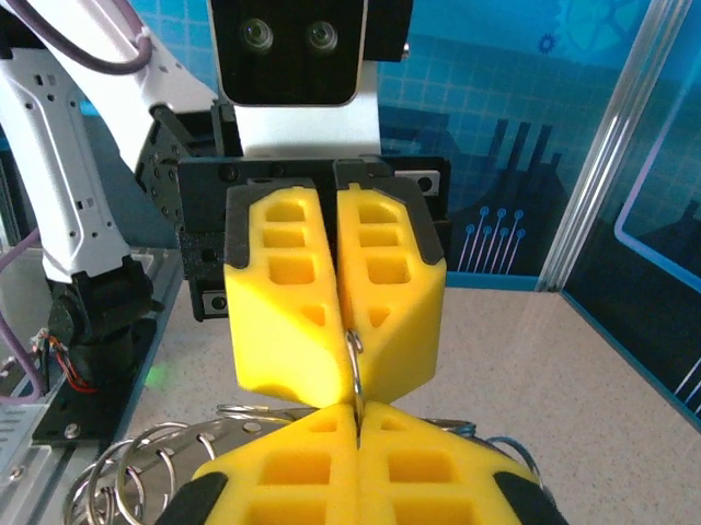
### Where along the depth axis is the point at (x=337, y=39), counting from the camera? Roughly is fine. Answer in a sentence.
The range from the camera to the point at (x=337, y=39) is 0.12m.

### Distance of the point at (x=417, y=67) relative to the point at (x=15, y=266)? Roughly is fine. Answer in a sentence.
Between the point at (x=15, y=266) and the point at (x=417, y=67), the distance is 0.71m.

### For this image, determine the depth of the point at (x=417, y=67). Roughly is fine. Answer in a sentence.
The point at (x=417, y=67) appears at a camera distance of 0.68m.

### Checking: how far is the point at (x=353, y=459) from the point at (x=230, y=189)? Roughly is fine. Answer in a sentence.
The point at (x=230, y=189) lies at a distance from the point at (x=353, y=459) of about 0.09m.

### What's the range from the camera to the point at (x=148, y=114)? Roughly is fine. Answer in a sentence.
The point at (x=148, y=114) sits 0.26m from the camera.

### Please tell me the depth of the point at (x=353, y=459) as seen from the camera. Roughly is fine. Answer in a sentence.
The range from the camera to the point at (x=353, y=459) is 0.07m.

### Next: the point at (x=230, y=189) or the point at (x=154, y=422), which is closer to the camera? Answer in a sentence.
Comparing how far the point at (x=230, y=189) and the point at (x=154, y=422) are from the camera, the nearer is the point at (x=230, y=189).

